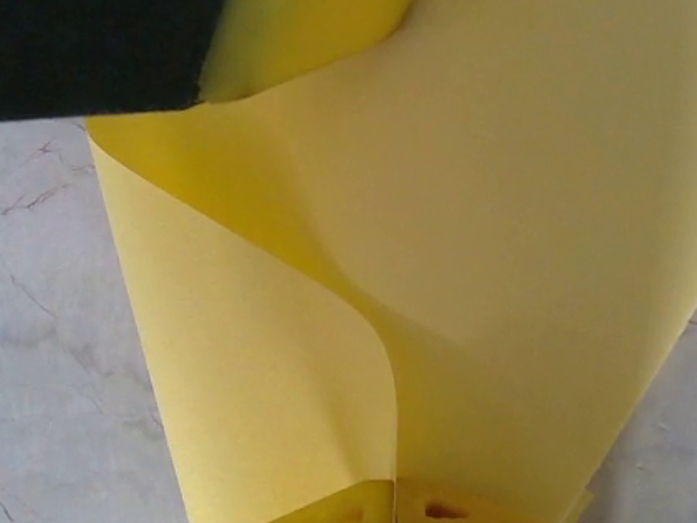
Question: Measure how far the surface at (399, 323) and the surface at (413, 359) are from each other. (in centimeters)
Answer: 0.5 cm

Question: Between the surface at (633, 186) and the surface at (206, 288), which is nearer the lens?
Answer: The surface at (633, 186)

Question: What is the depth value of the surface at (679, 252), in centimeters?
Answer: 7.2 cm

